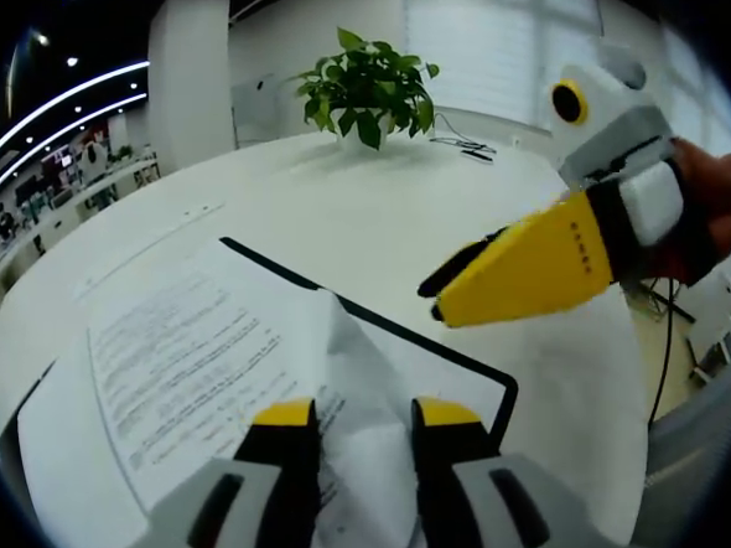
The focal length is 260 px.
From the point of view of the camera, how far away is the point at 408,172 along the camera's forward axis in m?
0.496

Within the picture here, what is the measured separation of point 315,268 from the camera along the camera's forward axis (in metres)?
0.229

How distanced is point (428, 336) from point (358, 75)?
66.7 centimetres

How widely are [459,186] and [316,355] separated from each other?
1.358 feet

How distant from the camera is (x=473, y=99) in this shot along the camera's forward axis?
1.642 metres

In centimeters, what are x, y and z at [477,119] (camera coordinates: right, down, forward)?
(91.7, -127.1, 173.1)

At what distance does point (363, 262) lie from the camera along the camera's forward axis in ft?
0.780

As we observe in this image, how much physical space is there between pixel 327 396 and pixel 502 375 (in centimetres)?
10.7

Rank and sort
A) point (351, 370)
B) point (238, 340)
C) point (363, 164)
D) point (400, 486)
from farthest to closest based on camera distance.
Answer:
point (363, 164) → point (238, 340) → point (351, 370) → point (400, 486)

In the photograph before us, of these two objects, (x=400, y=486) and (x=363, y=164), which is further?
(x=363, y=164)

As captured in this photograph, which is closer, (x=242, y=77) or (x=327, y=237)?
(x=327, y=237)

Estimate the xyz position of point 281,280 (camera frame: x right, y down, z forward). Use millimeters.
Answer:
(-66, 5, 200)

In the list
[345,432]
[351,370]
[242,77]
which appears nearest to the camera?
[345,432]

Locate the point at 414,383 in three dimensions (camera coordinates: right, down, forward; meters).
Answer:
(0.026, 0.058, 0.129)

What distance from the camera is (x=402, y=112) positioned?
24.49 inches

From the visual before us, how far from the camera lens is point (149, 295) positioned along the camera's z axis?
0.180m

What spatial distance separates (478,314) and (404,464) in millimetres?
72

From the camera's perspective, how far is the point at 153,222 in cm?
34.3

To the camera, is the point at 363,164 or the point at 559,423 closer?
the point at 559,423

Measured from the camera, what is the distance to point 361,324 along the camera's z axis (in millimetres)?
164

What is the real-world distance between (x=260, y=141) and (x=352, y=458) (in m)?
3.490

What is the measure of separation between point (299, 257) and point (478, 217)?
0.792 feet

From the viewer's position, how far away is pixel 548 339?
16.1cm
